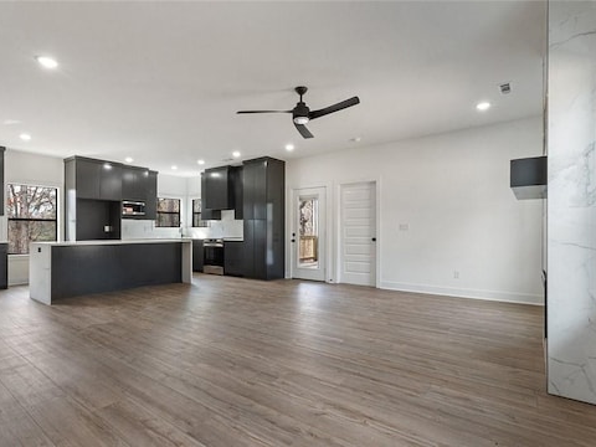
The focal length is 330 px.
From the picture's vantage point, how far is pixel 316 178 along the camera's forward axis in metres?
7.12

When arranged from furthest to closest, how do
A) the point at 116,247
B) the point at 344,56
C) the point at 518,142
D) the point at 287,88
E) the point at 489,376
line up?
the point at 116,247 → the point at 518,142 → the point at 287,88 → the point at 344,56 → the point at 489,376

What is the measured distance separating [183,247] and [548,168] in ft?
20.1

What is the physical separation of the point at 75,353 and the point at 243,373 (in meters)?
1.60

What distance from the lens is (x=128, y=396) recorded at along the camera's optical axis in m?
2.16

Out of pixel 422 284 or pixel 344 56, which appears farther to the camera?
pixel 422 284

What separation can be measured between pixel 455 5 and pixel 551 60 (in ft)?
2.53

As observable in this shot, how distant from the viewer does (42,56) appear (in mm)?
2932

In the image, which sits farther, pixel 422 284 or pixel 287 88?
pixel 422 284

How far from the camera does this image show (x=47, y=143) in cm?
586

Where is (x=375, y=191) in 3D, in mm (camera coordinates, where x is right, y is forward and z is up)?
(1484, 6319, 611)

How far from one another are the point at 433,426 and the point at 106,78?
4.17m

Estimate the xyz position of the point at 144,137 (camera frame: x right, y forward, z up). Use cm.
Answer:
(-265, 557, 149)

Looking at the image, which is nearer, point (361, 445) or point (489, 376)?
point (361, 445)

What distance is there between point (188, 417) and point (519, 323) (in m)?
3.79

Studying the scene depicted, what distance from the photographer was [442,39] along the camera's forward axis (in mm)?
2803

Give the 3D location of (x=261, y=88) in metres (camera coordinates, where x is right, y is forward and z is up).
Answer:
(-0.42, 3.65, 1.51)

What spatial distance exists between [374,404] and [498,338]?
6.53 feet

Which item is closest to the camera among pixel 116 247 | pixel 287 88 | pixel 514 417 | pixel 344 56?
pixel 514 417

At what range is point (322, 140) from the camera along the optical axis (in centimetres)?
593

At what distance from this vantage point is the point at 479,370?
263cm

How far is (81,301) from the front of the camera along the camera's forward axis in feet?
16.0

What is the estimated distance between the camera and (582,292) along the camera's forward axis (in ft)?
7.24
